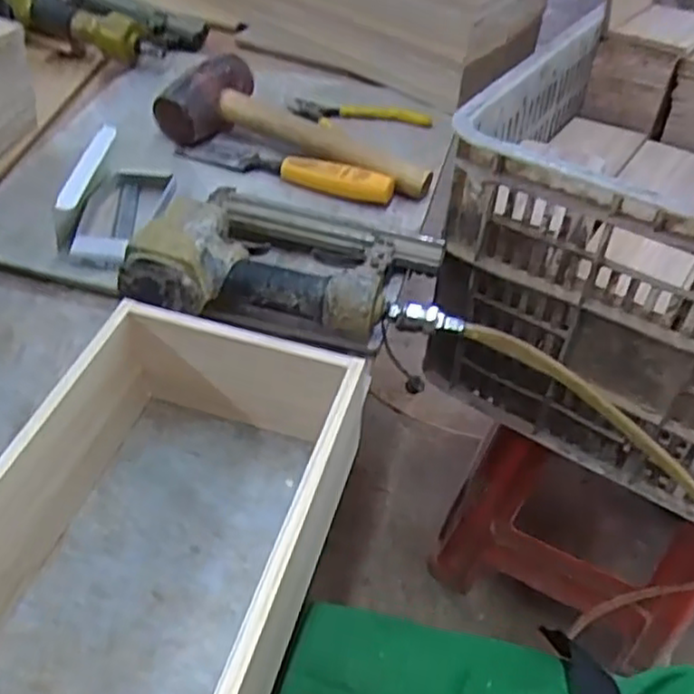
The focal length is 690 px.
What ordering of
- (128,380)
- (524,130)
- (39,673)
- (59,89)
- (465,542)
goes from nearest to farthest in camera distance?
(39,673)
(128,380)
(524,130)
(59,89)
(465,542)

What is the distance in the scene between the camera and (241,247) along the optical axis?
561mm

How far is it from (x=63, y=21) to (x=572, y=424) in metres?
0.748

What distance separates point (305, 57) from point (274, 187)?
0.890 feet

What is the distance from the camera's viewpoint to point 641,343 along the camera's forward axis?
2.014 feet

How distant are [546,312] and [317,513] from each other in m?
0.328

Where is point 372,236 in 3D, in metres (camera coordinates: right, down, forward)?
(0.022, -0.095, 0.597)

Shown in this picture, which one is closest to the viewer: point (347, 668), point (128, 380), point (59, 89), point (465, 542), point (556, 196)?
point (347, 668)

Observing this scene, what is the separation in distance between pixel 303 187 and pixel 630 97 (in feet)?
1.465

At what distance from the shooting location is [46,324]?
0.557 metres

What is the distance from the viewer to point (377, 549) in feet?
3.745

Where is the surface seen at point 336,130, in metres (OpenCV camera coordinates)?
(-0.011, -0.225, 0.724)

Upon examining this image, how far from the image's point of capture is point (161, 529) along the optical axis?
0.440 metres

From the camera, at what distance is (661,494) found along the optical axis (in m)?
0.677

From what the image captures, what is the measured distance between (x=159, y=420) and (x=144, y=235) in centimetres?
14.0

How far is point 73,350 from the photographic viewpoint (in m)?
0.539

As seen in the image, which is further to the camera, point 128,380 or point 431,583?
point 431,583

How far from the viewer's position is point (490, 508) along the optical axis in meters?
0.974

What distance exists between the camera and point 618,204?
53.7 centimetres

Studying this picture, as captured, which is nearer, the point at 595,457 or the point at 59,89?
the point at 595,457

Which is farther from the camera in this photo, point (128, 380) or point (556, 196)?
point (556, 196)

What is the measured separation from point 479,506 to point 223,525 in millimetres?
603

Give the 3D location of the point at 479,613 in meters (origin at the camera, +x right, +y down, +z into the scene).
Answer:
(0.211, 0.424, 1.105)
